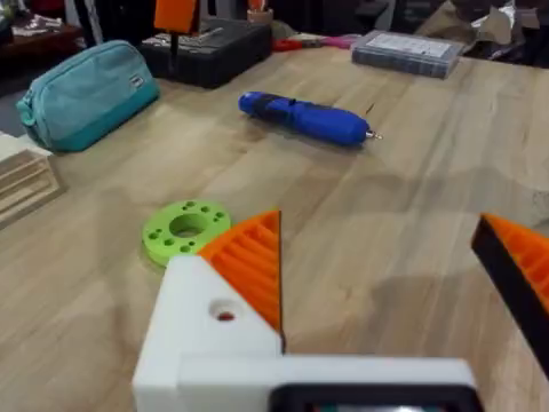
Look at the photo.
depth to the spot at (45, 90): 539 mm
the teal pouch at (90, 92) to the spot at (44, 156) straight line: 160 mm
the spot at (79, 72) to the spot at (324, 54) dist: 508 mm
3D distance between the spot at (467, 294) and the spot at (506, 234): 219 mm
